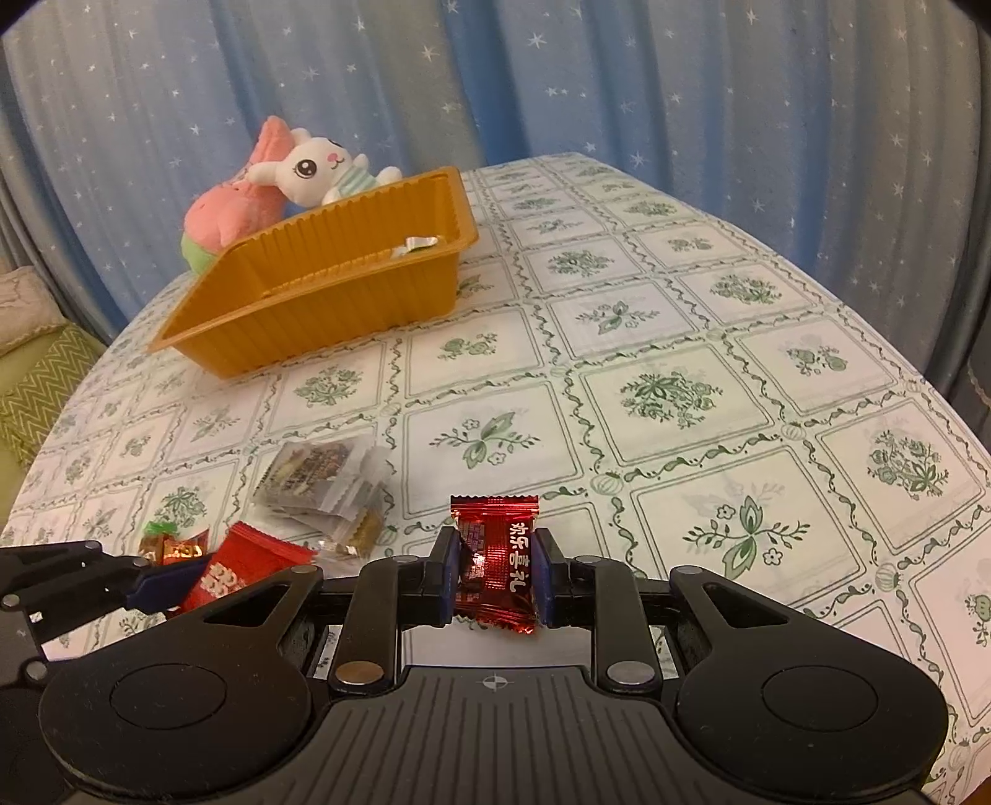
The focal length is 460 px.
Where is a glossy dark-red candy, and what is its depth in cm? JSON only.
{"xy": [496, 561], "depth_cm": 13.7}
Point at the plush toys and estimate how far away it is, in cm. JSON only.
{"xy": [292, 180], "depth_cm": 48.1}
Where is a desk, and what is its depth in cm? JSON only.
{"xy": [682, 347], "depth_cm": 25.7}
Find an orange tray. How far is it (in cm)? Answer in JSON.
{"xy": [347, 291], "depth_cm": 29.3}
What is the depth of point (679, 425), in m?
0.214
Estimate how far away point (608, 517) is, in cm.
18.7
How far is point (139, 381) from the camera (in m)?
0.399
